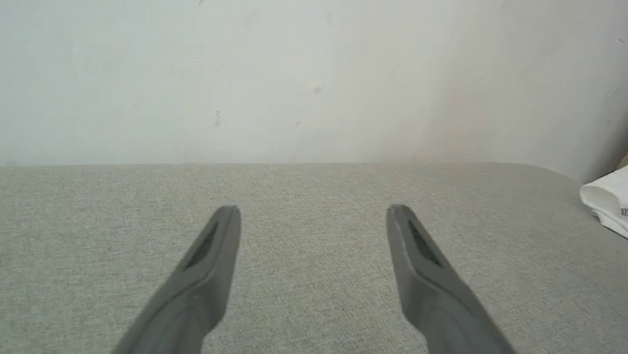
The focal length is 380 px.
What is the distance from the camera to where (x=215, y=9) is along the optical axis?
35.9 centimetres

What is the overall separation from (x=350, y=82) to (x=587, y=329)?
34.9cm

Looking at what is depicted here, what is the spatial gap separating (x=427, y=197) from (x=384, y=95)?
0.196 m

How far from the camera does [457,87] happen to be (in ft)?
1.856

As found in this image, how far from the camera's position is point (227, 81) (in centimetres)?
40.2

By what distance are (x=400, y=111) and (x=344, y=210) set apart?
0.958 feet

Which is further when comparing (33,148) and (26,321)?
(33,148)

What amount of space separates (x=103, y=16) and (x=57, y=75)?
6.6 centimetres

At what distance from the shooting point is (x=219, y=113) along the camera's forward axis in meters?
0.416

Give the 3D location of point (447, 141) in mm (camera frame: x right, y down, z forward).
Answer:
(224, -60, 623)

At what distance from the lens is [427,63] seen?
513 mm

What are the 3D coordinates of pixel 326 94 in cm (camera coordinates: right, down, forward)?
(1.5, -10.3, 46.6)

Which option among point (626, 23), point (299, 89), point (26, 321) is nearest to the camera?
point (26, 321)

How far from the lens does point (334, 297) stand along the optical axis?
0.206 meters

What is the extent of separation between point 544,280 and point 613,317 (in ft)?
0.154

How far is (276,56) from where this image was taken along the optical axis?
0.411 metres

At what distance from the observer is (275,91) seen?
43.3 centimetres

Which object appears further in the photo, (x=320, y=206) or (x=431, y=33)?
(x=431, y=33)

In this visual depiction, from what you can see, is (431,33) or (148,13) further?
(431,33)

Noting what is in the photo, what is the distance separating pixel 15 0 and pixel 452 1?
1.529 feet

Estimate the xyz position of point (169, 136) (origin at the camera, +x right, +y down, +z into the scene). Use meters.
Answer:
(-0.155, -0.043, 0.405)

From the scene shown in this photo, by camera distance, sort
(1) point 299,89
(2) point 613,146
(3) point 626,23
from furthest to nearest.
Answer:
(2) point 613,146, (3) point 626,23, (1) point 299,89

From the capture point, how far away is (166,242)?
0.224m
